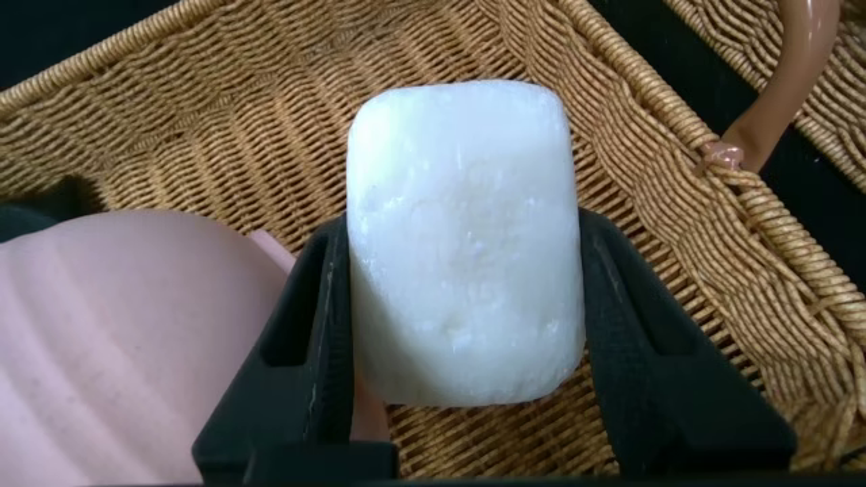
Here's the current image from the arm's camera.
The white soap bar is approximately 6.0 centimetres in width.
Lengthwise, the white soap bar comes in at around 8.8 centimetres.
